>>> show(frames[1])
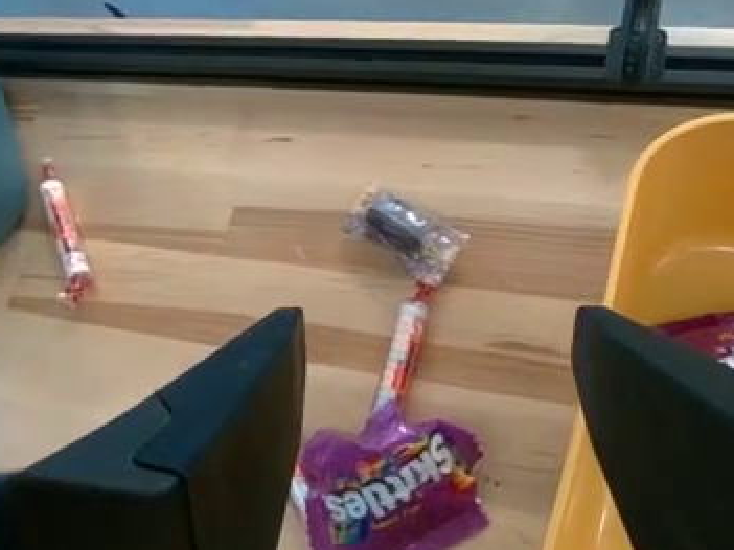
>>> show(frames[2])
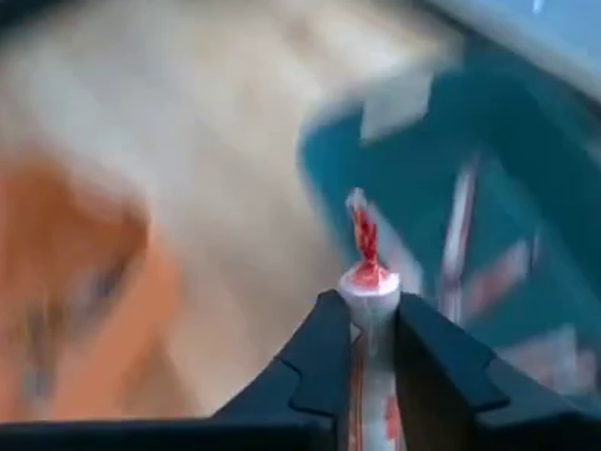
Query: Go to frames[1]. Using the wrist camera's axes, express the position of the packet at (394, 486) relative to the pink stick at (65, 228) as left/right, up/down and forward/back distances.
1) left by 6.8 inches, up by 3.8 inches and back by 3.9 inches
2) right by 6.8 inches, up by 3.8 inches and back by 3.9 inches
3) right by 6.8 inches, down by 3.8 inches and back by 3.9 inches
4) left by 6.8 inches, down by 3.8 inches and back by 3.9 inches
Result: 3
